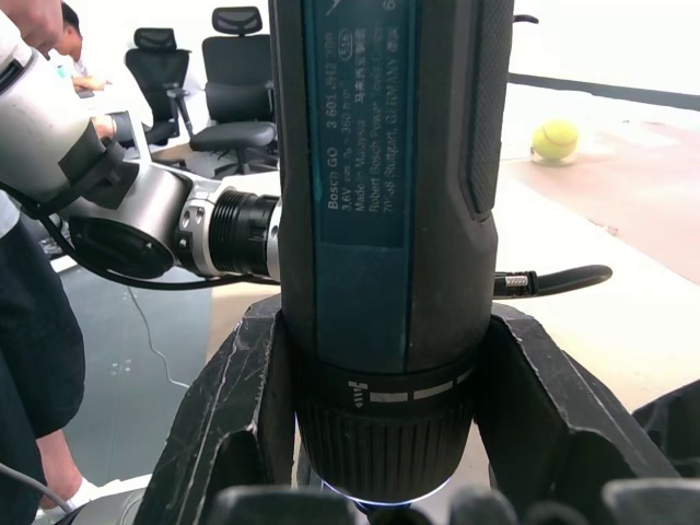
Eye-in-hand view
1. What depth would a depth sensor at the camera report for the surface at (254, 339)? Report lengths in millimetres.
roughly 72 millimetres
2. Any idea how far the surface at (323, 352) is from the surface at (440, 300)? Report lengths in millimetres.
roughly 22 millimetres
3. Identify whichever of the surface at (380, 160) and the surface at (634, 363) lies farther from the camera.
the surface at (634, 363)
4. What's the z-distance of the surface at (441, 124) from the camera? Report lengths in millimetres.
roughly 58 millimetres
5. What's the straight distance from the surface at (200, 211) over to the surface at (380, 160)? Report lengths in millimetres.
roughly 230 millimetres
6. What's nearer the camera in this picture, the surface at (323, 352) or the surface at (200, 211)?
the surface at (323, 352)
